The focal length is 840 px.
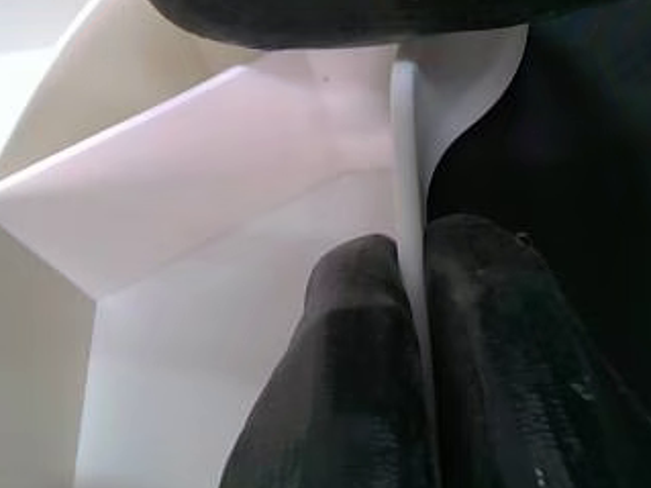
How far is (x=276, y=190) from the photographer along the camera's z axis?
0.443 feet

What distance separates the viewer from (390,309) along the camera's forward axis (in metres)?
0.074

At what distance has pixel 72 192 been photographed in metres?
0.125

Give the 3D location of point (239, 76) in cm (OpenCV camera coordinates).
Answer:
(-1.2, -2.3, 11.4)

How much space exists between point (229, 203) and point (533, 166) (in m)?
0.051

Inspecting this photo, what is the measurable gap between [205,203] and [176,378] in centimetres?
2.8

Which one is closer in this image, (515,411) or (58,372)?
(515,411)

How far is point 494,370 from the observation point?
64 mm

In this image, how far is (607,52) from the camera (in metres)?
0.146

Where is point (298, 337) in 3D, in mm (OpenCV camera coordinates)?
(-2, 8, 75)

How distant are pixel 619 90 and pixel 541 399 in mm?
98

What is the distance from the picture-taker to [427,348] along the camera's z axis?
0.078m

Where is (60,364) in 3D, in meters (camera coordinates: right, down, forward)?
(-0.042, 0.019, 0.134)

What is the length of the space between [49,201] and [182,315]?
0.093 ft

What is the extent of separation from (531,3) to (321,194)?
0.066 meters

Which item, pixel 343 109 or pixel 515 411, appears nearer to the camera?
pixel 515 411

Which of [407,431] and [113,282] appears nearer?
[407,431]

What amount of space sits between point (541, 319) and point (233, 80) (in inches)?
2.44

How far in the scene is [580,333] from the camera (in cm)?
7.0

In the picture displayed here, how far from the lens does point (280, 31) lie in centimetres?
8.8

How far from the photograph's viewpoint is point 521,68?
145 millimetres
